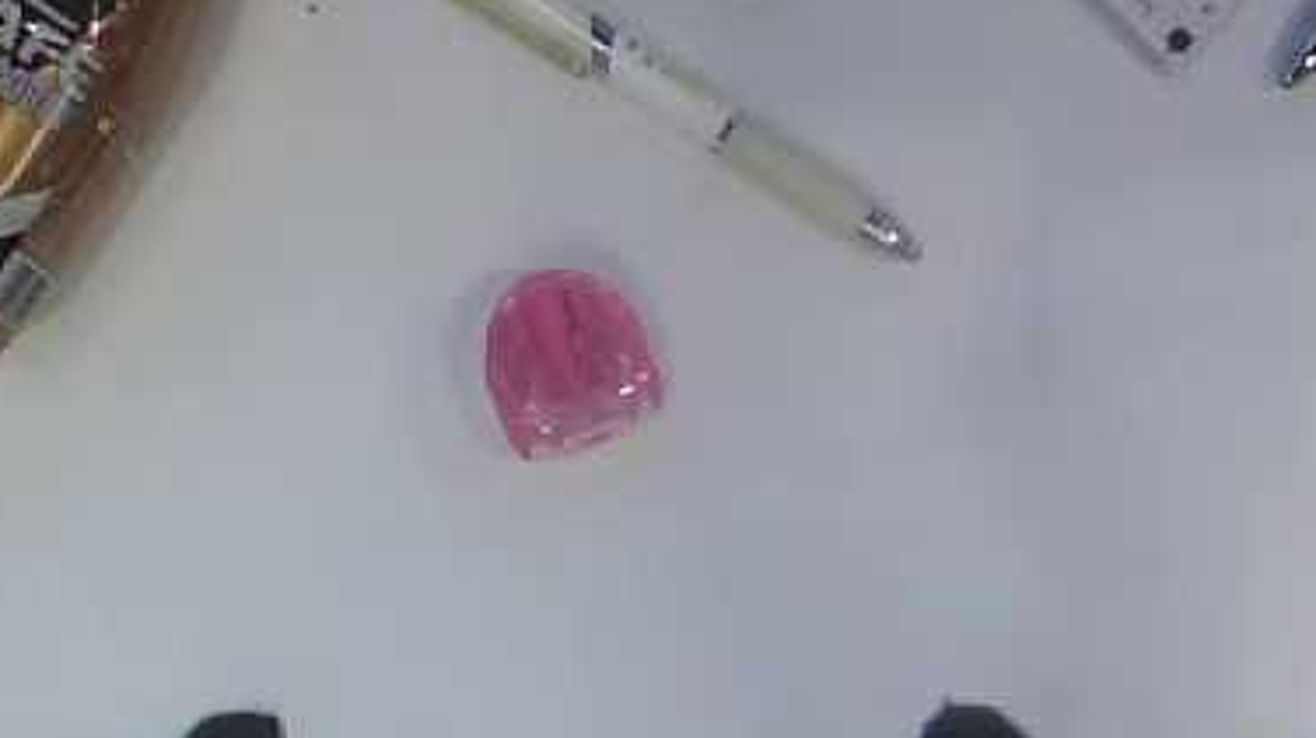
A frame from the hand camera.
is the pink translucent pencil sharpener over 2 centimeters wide yes
